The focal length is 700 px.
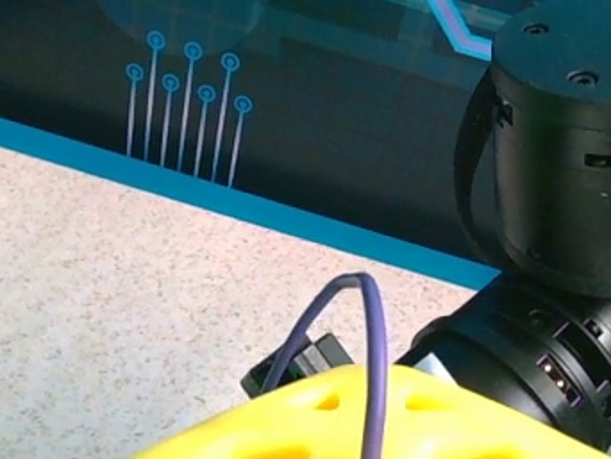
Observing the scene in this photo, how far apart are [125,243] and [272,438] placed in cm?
55.5

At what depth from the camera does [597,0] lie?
0.573 feet

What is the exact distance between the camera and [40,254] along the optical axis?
1.912 feet

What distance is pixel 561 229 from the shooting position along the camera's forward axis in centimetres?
16.6

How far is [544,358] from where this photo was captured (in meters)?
0.18

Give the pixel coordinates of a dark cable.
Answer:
(376, 392)

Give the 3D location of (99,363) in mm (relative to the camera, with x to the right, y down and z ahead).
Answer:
(-143, 92, 511)

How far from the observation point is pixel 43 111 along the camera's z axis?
2.374 feet

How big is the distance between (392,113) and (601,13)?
1.491 feet

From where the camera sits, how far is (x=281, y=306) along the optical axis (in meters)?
0.58

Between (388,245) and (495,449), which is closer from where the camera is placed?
(495,449)

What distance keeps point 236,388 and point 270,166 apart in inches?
9.66

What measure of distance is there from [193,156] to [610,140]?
1.934 ft

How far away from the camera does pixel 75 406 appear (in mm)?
483

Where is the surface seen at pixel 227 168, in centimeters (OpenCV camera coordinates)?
(-7.7, -6.2, 70.2)

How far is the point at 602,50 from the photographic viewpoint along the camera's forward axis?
155mm

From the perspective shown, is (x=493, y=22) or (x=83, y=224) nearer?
(x=493, y=22)
